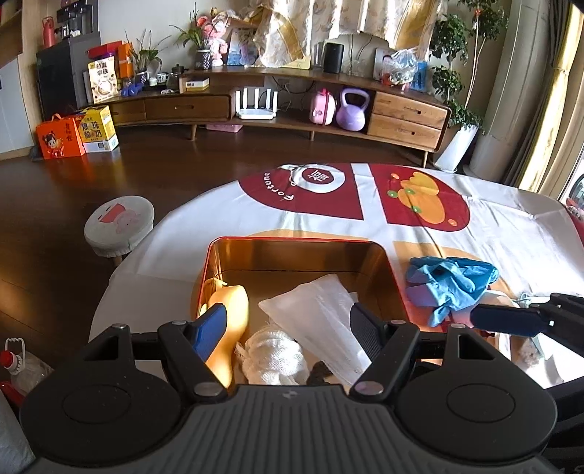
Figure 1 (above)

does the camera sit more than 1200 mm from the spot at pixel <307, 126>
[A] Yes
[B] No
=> A
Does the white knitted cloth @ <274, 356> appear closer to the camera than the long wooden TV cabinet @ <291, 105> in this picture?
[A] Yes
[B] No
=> A
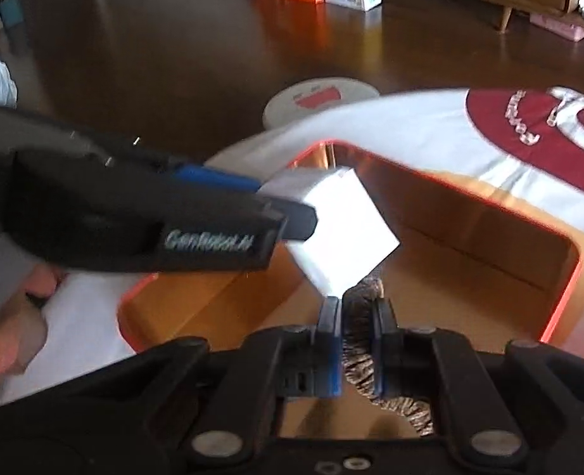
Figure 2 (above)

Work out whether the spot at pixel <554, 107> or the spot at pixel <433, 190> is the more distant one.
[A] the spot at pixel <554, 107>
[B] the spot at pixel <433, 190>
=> A
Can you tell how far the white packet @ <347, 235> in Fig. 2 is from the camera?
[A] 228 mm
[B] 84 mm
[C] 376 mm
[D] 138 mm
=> A
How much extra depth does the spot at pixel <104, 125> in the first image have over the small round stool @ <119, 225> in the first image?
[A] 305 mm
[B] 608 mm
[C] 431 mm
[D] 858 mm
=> B
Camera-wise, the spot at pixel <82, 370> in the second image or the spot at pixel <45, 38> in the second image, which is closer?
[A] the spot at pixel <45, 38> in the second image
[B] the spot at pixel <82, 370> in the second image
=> B
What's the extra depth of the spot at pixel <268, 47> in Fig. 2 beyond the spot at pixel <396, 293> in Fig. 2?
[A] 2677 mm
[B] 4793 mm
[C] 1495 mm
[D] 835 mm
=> C
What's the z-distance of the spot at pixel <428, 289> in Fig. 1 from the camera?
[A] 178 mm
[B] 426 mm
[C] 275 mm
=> C
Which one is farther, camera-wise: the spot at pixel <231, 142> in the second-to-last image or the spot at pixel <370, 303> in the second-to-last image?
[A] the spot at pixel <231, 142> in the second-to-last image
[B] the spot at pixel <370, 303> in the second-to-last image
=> A
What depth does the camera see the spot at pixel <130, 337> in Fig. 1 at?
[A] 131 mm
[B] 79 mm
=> B
